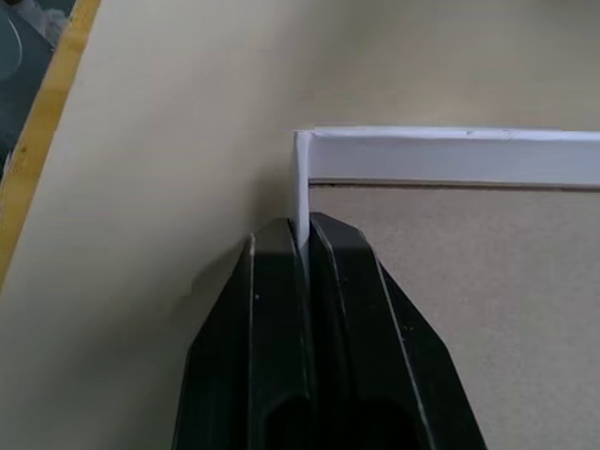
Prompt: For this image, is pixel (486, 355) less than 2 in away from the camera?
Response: No.

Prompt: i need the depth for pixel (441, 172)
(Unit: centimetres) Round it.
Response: 11 cm, roughly.

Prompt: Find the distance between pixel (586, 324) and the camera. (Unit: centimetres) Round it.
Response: 11 cm or so.

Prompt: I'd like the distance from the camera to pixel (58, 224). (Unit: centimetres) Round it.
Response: About 10 cm.

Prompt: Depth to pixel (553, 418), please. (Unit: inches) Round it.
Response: About 4 in from the camera.

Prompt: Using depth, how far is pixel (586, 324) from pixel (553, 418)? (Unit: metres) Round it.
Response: About 0.02 m.

